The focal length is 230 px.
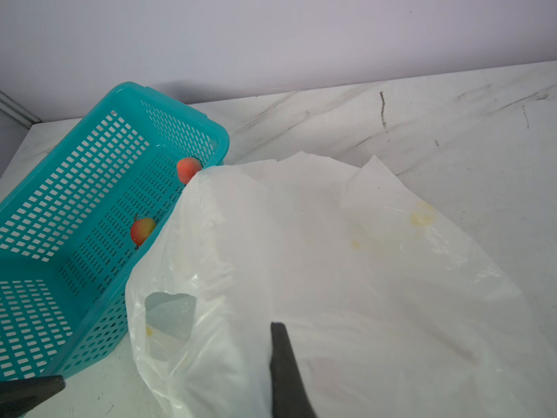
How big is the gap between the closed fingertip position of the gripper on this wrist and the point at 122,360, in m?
0.323

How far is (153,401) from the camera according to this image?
0.281 m

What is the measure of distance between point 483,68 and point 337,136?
0.253 metres

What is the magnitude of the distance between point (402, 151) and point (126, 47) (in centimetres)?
48.8

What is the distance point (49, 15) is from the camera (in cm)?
35.9

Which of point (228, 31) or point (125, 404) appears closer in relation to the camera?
point (125, 404)

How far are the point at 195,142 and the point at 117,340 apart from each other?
27.3 cm

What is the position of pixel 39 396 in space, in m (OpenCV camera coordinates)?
(-0.162, 0.119, 0.155)

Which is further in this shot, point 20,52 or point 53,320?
point 20,52

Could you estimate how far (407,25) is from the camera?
337mm

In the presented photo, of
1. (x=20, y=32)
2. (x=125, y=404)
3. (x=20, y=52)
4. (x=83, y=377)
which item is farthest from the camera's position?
(x=20, y=52)

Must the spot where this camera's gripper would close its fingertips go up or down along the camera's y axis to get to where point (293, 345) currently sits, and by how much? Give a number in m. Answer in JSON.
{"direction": "down", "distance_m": 0.061}

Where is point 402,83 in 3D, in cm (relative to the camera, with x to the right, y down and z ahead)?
(19.9, -19.1, 38.3)

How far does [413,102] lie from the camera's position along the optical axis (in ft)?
1.200

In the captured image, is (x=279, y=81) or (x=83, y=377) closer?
(x=83, y=377)

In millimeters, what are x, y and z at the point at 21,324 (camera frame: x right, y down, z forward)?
(-327, 137, 286)

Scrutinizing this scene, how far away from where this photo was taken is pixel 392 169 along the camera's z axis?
0.332 metres

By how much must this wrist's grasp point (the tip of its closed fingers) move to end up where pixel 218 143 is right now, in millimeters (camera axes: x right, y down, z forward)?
(-70, -124, 191)

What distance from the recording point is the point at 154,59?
0.412 metres

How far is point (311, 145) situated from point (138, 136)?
30.8 cm

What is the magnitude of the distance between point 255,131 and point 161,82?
229 mm

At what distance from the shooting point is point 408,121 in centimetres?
35.5

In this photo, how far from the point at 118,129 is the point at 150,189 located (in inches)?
4.19

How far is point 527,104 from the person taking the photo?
33.0 cm

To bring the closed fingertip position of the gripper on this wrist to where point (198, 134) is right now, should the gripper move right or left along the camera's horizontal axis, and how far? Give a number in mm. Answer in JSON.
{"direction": "left", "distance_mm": 105}

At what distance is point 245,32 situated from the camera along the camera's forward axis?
0.361 m

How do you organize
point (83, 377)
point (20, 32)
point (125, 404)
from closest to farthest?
point (125, 404) → point (83, 377) → point (20, 32)
